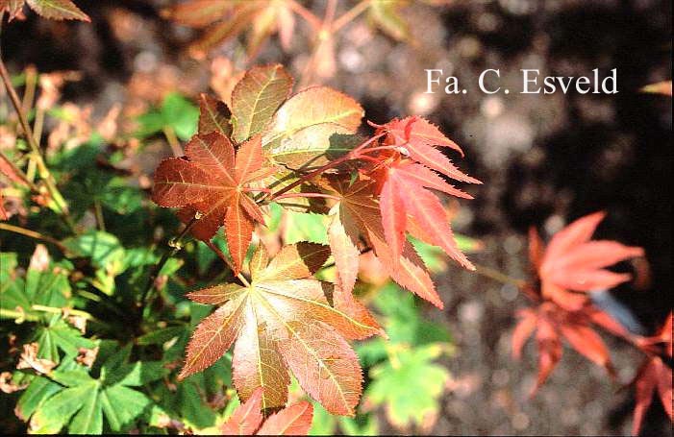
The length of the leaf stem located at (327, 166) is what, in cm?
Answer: Approximately 5.1 centimeters
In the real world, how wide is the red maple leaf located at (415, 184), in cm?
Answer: Approximately 4.9 centimeters
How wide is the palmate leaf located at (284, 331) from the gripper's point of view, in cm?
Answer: Approximately 7.7 centimeters
